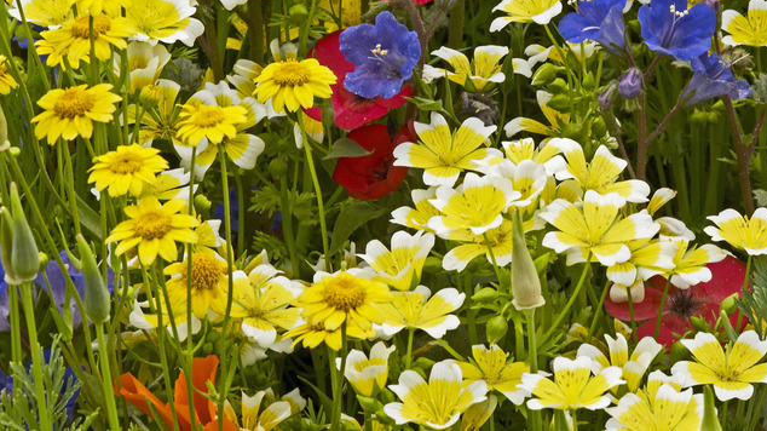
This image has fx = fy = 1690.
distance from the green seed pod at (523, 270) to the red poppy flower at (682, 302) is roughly 144 millimetres
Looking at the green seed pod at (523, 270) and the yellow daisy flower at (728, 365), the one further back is the yellow daisy flower.
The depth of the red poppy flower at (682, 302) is 521 millimetres.
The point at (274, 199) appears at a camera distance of 530 millimetres.
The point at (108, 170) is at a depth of 428 millimetres.
